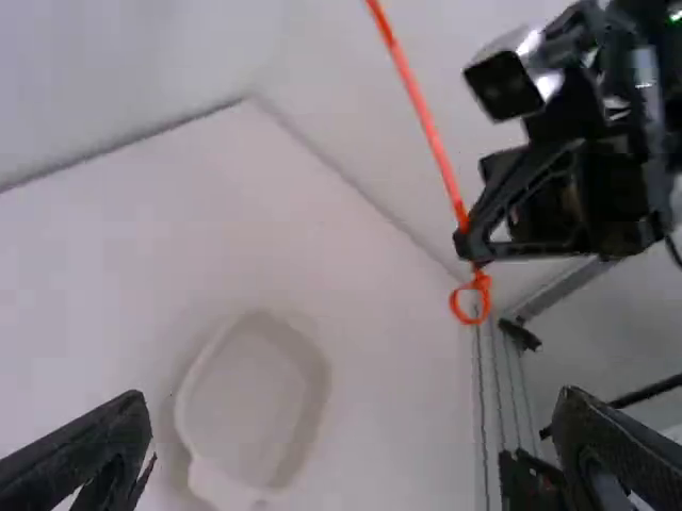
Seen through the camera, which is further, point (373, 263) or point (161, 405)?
point (373, 263)

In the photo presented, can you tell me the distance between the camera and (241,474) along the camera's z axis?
0.379 meters

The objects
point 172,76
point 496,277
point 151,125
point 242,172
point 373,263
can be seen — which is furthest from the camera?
point 496,277

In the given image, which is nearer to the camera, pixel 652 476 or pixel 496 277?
pixel 652 476

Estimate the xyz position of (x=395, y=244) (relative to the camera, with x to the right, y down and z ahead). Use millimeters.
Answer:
(100, -33, 914)

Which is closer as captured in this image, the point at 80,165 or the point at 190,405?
the point at 190,405

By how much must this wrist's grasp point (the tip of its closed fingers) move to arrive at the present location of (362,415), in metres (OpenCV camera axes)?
(0.015, 0.163, 0.430)

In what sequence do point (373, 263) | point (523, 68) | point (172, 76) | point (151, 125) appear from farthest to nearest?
point (373, 263), point (151, 125), point (172, 76), point (523, 68)

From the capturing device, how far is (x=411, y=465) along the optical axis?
0.525m

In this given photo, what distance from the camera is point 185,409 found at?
352 mm

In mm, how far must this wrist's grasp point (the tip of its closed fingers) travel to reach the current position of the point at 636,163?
205

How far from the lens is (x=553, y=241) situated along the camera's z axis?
225 mm

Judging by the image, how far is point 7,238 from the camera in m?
0.381

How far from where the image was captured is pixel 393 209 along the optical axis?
3.153ft

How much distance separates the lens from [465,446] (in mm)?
618

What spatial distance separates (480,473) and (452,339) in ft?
0.849

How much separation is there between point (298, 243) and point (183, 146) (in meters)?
0.232

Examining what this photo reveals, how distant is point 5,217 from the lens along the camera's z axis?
39.2cm

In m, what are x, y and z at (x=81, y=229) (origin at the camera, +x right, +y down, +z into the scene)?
(-0.285, -0.032, 0.437)

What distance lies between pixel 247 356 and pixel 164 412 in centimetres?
11.2

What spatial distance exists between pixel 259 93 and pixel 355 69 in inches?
8.72

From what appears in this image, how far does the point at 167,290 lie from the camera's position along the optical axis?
457mm

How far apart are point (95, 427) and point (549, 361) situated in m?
1.131

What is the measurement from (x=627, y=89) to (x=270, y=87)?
0.783 m

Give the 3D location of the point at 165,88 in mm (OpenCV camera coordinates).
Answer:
(-259, -240, 580)

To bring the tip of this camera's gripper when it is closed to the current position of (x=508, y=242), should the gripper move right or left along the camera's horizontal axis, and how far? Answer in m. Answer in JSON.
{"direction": "right", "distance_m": 0.083}

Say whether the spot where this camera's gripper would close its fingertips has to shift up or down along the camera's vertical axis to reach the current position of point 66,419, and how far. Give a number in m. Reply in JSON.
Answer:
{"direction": "down", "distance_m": 0.091}
